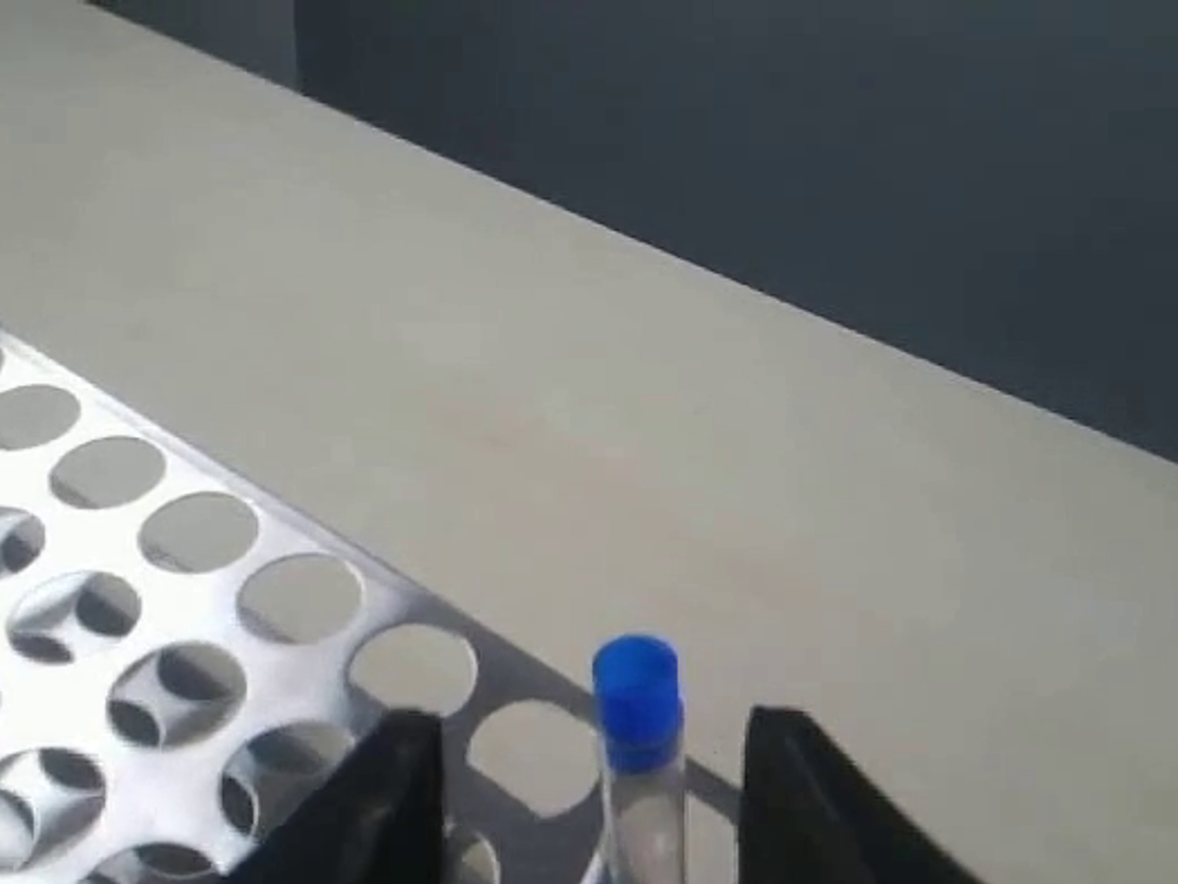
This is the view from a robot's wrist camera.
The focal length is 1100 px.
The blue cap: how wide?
It measures about 1.1 cm.
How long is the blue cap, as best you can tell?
Roughly 1.8 cm at its longest.
